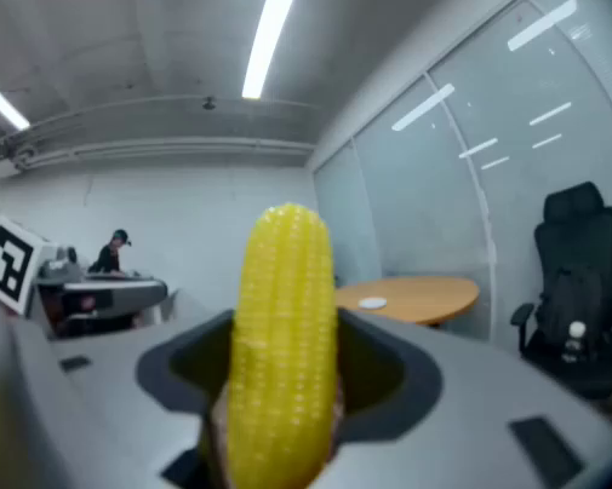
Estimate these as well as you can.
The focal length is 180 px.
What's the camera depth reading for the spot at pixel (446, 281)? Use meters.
1.17 m
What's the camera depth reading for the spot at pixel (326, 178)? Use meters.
2.70 m
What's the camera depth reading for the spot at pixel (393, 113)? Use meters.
1.46 m
